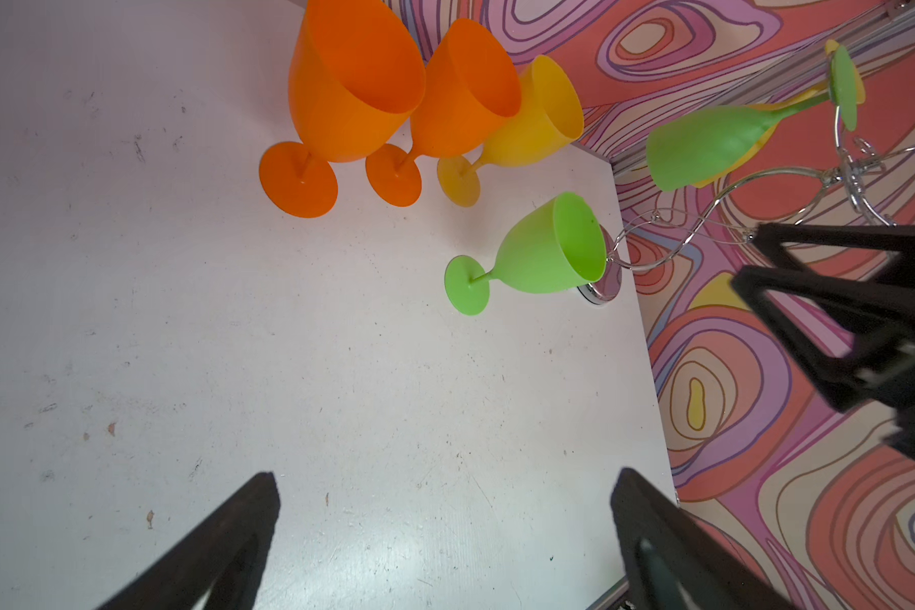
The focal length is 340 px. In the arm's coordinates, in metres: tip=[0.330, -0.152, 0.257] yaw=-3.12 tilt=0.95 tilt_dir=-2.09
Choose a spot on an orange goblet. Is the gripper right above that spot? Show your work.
Orange goblet: pixel (330, 77)
Going straight down, the gripper lands at: (266, 444)
Error right in the image ≈ -0.022 m (as if seen from straight overhead; perspective puts the point's pixel right of the landing spot)
Error up in the image ≈ 0.195 m
Image right, in the arm's axes = (cos(yaw), sin(yaw)) = (cos(-3.12), sin(-3.12)) = (-1.000, -0.022)
Image up, in the arm's axes = (-sin(yaw), cos(yaw)) = (0.022, -1.000)
Move = error right × image right + error up × image up = -0.022 × (-1.000, -0.022) + 0.195 × (0.022, -1.000) = (0.026, -0.195) m
Target = tip + move = (0.330, -0.152) + (0.026, -0.195) = (0.356, -0.347) m
Length of the move = √(0.026² + (-0.195)²) = 0.197 m
Lined up (within 0.02 m)? 0.197 ≥ 0.02, so no
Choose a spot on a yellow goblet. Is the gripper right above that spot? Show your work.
Yellow goblet: pixel (543, 127)
Going straight down, the gripper lands at: (266, 444)
Error right in the image ≈ 0.183 m
Error up in the image ≈ 0.270 m
Image right, in the arm's axes = (cos(yaw), sin(yaw)) = (cos(-3.12), sin(-3.12)) = (-1.000, -0.022)
Image up, in the arm's axes = (-sin(yaw), cos(yaw)) = (0.022, -1.000)
Move = error right × image right + error up × image up = 0.183 × (-1.000, -0.022) + 0.270 × (0.022, -1.000) = (-0.177, -0.274) m
Target = tip + move = (0.330, -0.152) + (-0.177, -0.274) = (0.153, -0.426) m
Length of the move = √((-0.177)² + (-0.274)²) = 0.326 m
Lined up (within 0.02 m)? 0.326 ≥ 0.02, so no
